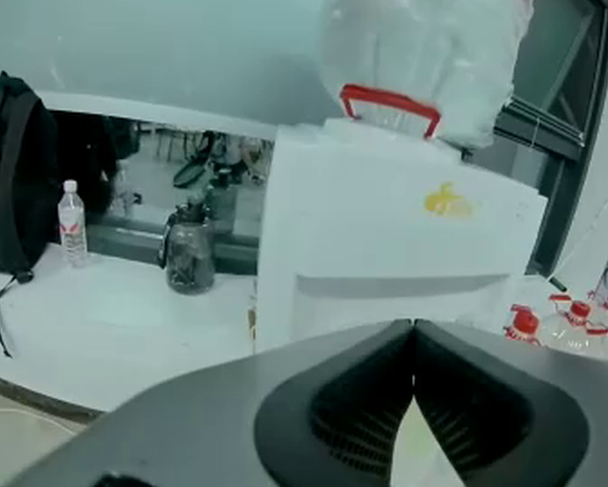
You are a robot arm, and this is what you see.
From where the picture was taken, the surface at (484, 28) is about 159 millimetres away.
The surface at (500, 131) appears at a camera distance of 756 millimetres.
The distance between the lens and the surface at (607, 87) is 587 millimetres.
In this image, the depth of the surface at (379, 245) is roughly 213 millimetres.
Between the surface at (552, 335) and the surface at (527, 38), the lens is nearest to the surface at (552, 335).
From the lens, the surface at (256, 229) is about 1028 millimetres away.
